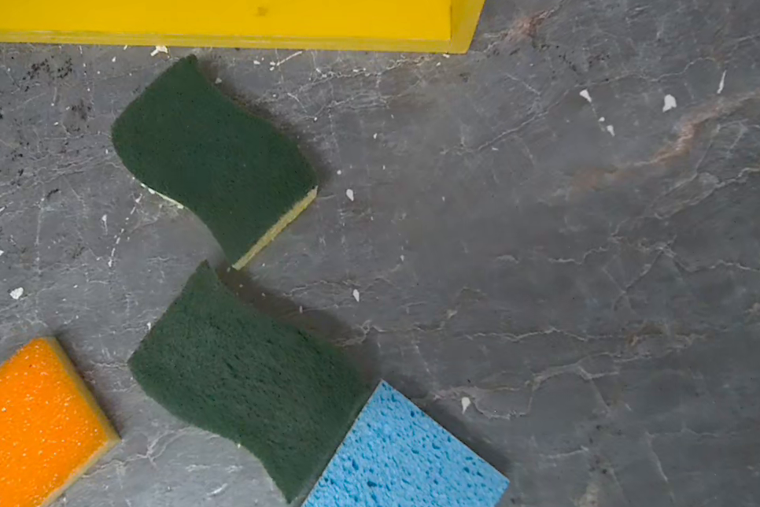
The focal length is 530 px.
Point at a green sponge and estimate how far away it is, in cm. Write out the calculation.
Pixel: (202, 152)
Endpoints: (142, 93), (286, 225)
Size in the image = sqrt((286 - 142)**2 + (225 - 93)**2) = 195 px
Actual size ~ 11.5 cm
Depth = focal length * actual size / size in the image = 530 * 11.5 / 195 = 31.3 cm
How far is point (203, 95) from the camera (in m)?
0.308
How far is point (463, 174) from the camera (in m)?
0.311
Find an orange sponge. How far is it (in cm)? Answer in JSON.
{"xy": [24, 434], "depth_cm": 27.5}
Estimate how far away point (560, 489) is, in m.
0.269
